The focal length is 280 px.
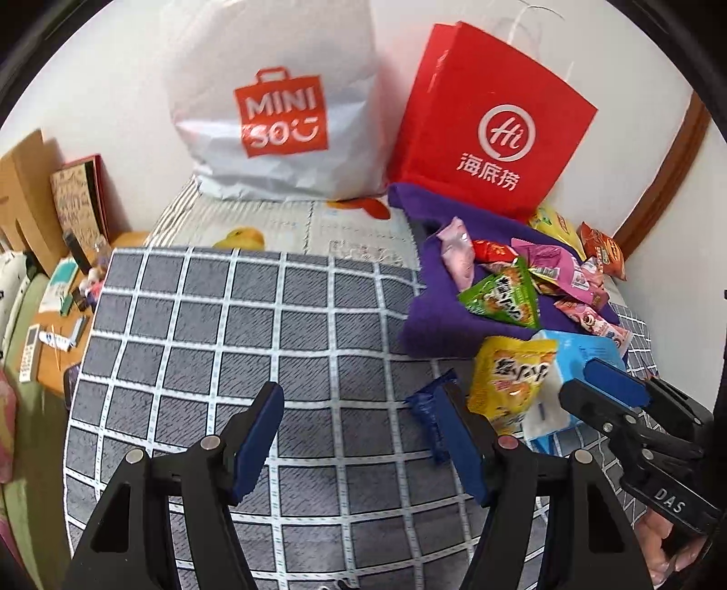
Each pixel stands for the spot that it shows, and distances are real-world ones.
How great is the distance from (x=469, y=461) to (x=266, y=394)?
0.079 metres

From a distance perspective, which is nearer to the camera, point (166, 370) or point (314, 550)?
point (314, 550)

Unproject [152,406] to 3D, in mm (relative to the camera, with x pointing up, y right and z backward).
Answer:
(-63, -142, -146)

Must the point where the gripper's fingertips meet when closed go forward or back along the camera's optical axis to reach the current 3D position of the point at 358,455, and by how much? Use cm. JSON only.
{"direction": "forward", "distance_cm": 3.8}

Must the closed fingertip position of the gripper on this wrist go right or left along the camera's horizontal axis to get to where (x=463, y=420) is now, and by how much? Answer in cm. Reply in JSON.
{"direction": "right", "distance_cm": 3.7}

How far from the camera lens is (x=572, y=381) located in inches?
4.69

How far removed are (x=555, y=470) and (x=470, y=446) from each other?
31 mm

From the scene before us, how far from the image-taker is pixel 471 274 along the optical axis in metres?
0.289

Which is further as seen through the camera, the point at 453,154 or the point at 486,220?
the point at 486,220

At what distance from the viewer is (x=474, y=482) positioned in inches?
2.68

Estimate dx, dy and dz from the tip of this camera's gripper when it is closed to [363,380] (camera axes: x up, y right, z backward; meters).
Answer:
(-0.013, 0.004, -0.070)

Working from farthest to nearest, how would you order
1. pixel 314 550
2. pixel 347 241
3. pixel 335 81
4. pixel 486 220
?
pixel 486 220 → pixel 347 241 → pixel 335 81 → pixel 314 550

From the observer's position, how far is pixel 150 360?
164 millimetres

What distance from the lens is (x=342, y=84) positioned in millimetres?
194

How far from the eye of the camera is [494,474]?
2.55 inches

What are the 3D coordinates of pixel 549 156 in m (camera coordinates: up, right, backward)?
(0.225, 0.269, -0.278)

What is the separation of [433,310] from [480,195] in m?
0.248

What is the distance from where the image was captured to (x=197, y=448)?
7.0 centimetres

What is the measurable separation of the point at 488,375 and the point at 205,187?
1.199 ft

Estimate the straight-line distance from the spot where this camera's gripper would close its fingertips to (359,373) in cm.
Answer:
7.2

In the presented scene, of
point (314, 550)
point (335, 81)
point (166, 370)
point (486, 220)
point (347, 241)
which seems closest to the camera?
point (314, 550)

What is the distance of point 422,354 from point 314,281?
0.109 metres

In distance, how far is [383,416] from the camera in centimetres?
19.0

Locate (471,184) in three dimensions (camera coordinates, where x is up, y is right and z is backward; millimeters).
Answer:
(183, 157, -336)

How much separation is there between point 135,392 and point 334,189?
11.66 inches

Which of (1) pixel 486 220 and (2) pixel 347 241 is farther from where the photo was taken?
(1) pixel 486 220

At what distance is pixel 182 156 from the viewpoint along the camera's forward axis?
0.362 m
